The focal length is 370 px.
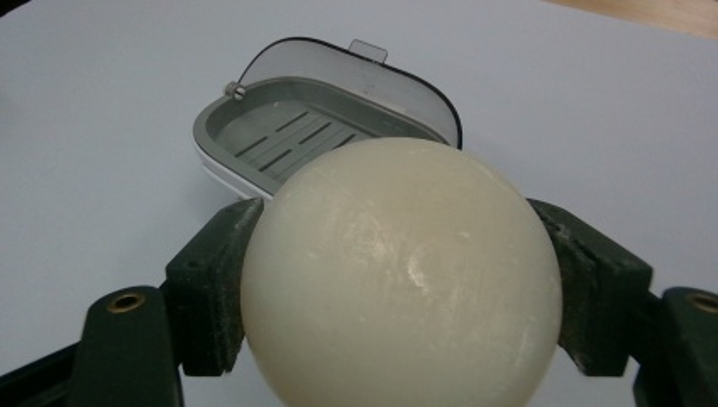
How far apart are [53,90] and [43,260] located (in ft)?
0.548

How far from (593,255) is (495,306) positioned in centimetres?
2.2

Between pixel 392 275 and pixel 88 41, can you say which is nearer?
pixel 392 275

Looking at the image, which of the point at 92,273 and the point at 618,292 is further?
the point at 92,273

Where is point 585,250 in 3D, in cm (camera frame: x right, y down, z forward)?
(4.5, 0.9, 7.2)

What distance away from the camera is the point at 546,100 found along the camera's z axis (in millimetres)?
233

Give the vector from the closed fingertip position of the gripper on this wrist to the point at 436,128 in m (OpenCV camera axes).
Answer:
(0.029, -0.043, 0.068)

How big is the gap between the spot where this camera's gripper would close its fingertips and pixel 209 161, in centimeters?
9.9

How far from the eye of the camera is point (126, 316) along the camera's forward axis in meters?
0.060

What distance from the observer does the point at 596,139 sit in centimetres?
21.2

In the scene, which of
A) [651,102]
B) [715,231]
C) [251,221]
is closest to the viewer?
[251,221]

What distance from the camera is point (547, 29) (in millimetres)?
272

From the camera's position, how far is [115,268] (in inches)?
7.83

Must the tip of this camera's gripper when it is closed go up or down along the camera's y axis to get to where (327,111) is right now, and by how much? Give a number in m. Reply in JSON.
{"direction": "up", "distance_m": 0.058}

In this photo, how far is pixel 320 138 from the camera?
196 millimetres

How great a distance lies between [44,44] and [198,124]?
281 millimetres

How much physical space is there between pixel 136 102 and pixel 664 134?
1.154 feet

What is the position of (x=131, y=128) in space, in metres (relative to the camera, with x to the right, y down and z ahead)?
(-0.162, -0.054, 0.262)

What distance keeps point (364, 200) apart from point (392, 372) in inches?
1.26

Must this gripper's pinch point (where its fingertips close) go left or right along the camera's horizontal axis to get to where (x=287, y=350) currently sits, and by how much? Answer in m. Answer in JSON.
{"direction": "left", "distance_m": 0.022}

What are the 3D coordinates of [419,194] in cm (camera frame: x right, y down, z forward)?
(1.2, -0.2, 7.6)

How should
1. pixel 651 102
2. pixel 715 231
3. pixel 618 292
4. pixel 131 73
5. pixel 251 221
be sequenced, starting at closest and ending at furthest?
pixel 618 292
pixel 251 221
pixel 715 231
pixel 651 102
pixel 131 73

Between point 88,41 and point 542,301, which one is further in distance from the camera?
point 88,41

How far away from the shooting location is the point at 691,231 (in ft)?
0.578

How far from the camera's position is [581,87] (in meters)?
0.236

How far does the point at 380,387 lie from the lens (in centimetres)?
6.3

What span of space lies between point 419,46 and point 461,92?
6.0 cm
